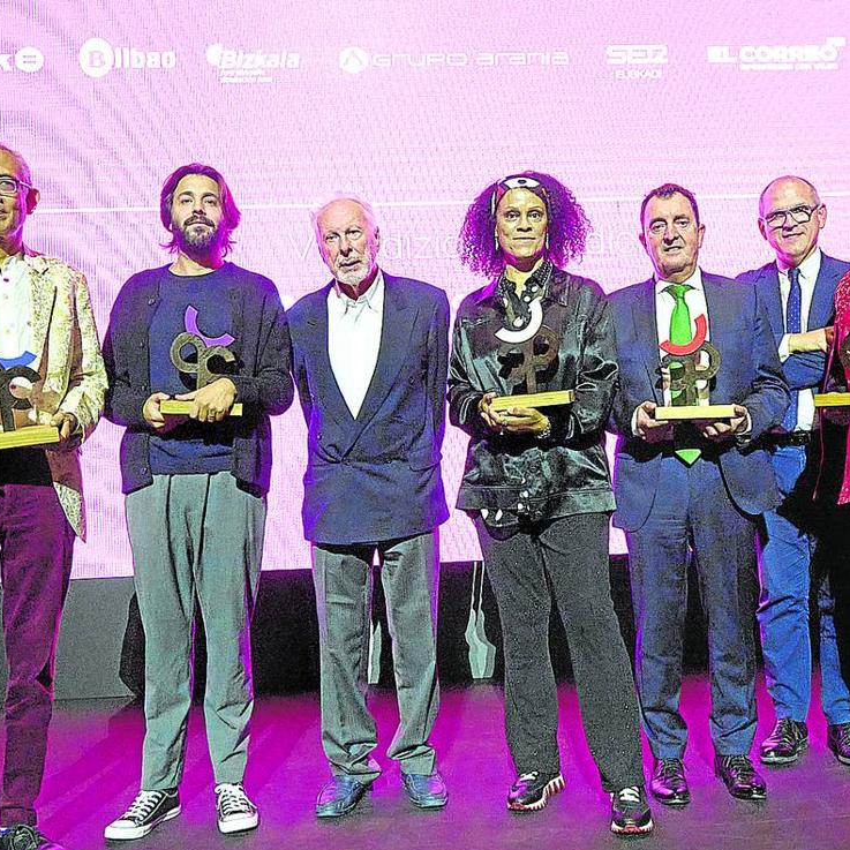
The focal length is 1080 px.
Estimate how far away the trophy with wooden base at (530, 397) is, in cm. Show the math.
Edge pixels: (502, 327), (502, 413)
True span ~ 23.2 cm
Span in the image = 413 - 327 = 86 px
Distance from the camera = focal length * true span / span in the image = 1080 * 23.2 / 86 = 291.3 cm
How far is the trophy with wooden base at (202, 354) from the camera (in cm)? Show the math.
Edge pixels: (188, 304), (187, 417)
True span ~ 31.1 cm
Span in the image = sqrt((188 - 187)**2 + (417 - 304)**2) = 113 px
Distance from the camera = focal length * true span / span in the image = 1080 * 31.1 / 113 = 297.2 cm
